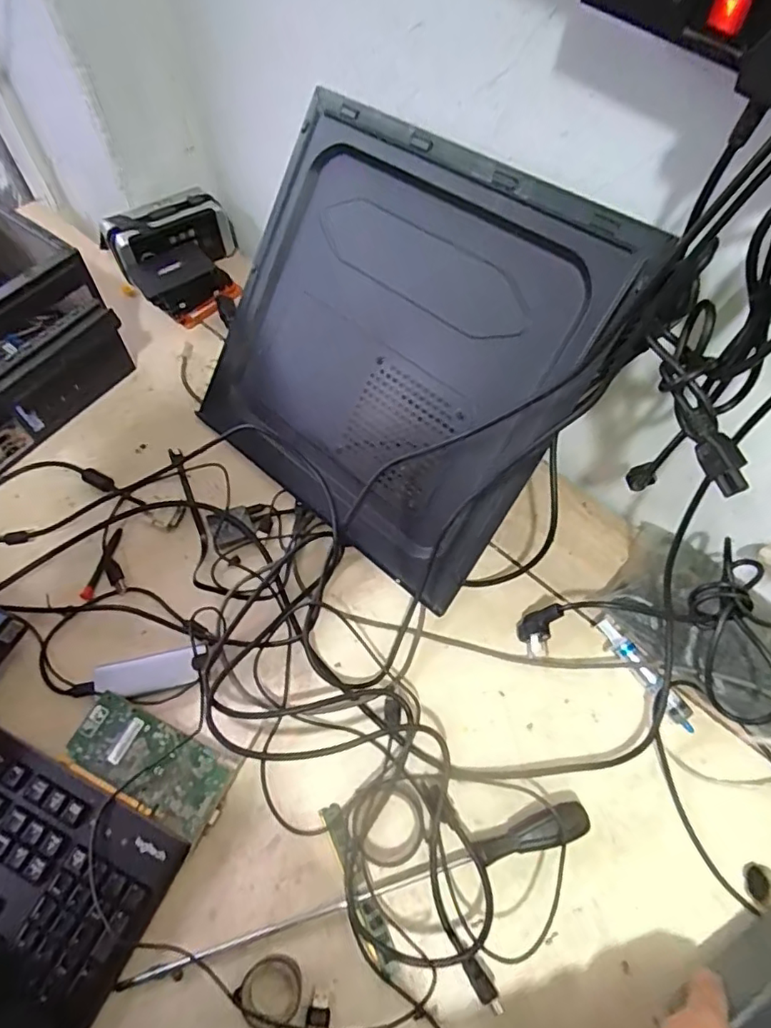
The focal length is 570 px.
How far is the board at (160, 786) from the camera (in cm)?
50.6
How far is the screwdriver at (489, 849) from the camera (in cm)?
47.1
